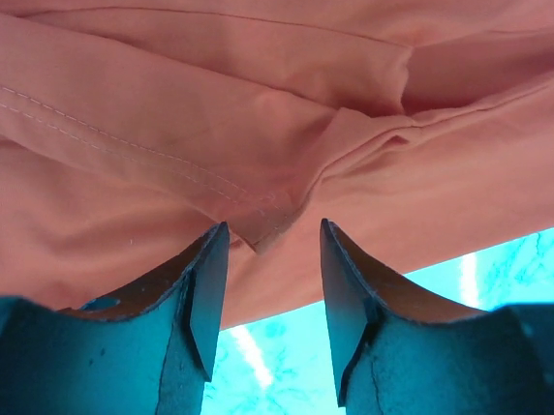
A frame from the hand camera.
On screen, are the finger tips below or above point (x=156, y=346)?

Above.

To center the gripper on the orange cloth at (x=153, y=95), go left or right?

Left.

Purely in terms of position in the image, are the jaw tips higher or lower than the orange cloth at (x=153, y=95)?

Lower.

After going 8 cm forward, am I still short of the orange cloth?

No.

